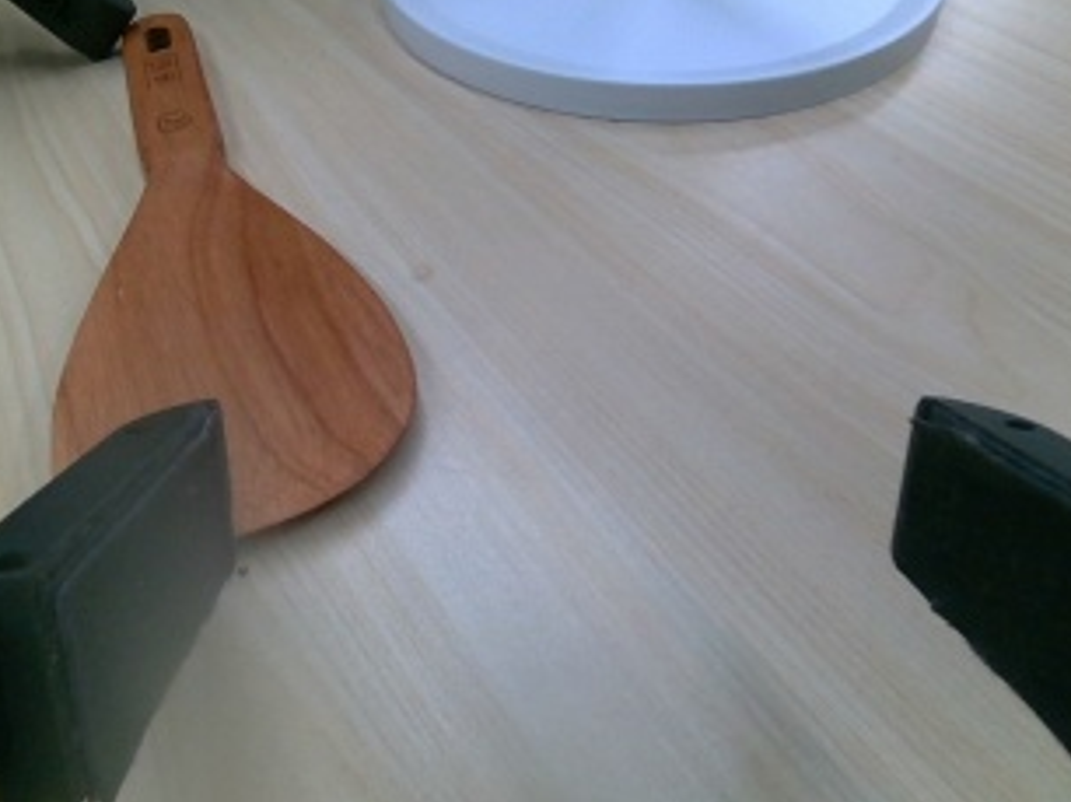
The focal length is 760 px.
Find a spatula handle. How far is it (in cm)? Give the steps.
Position in the image: (176, 127)
Edge pixels: (131, 100), (203, 84)
Apparent size = sqrt((203 - 131)**2 + (100 - 84)**2) = 74 px
Physical size ~ 2.3 cm
Depth = focal length * physical size / apparent size = 760 * 2.3 / 74 = 23.6 cm
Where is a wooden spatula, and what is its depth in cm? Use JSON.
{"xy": [239, 320], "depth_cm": 17.8}
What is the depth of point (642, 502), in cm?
15.1
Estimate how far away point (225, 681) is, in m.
0.132
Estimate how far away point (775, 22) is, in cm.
24.6
